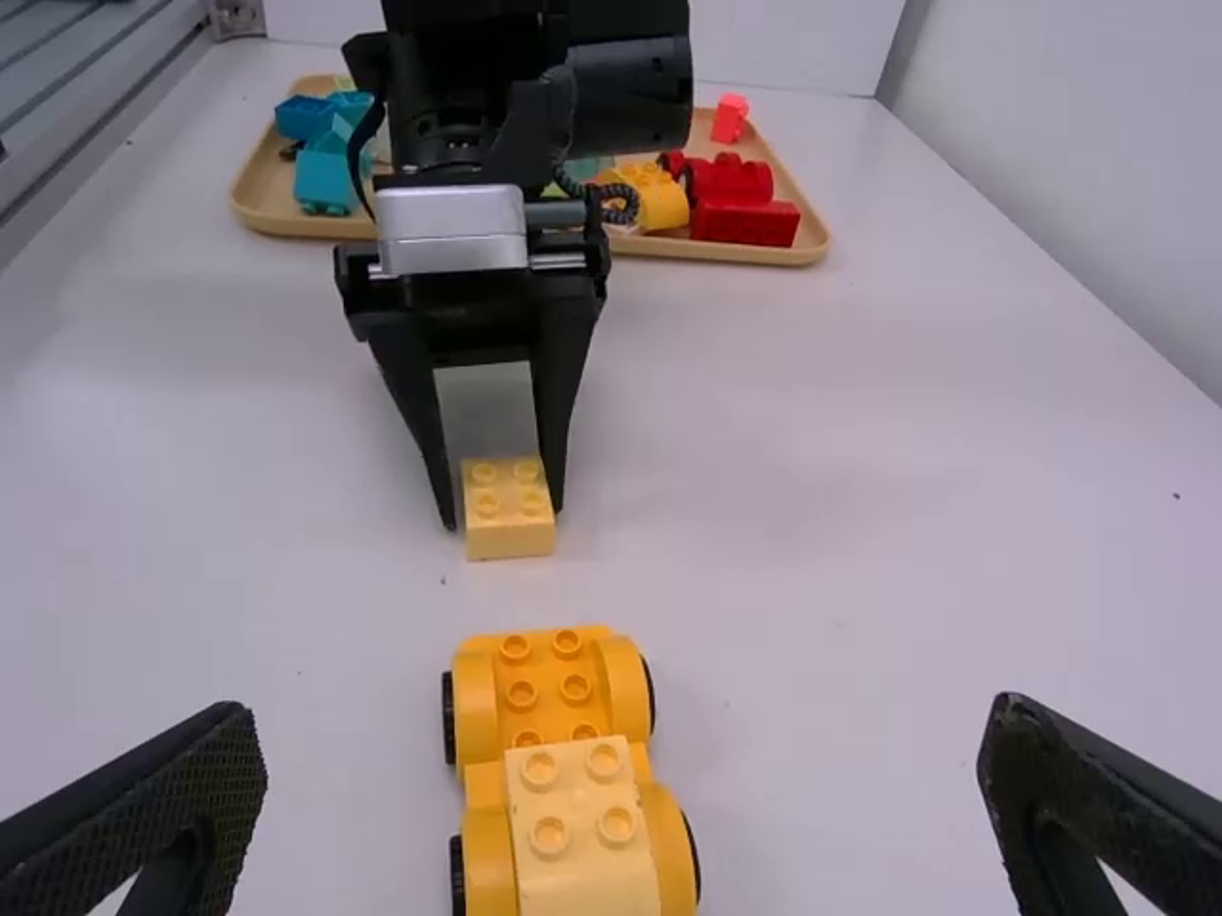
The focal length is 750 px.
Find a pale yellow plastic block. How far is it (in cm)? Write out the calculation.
Location: (510, 520)
Endpoints: (506, 460), (512, 557)
Apparent size = √((512 − 506)² + (557 − 460)²) = 97 px
Actual size ≈ 3.8 cm
Depth = focal length × actual size / apparent size = 750 × 3.8 / 97 = 29.4 cm
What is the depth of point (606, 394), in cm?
36.4
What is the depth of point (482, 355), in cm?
29.9
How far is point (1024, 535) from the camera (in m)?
0.328
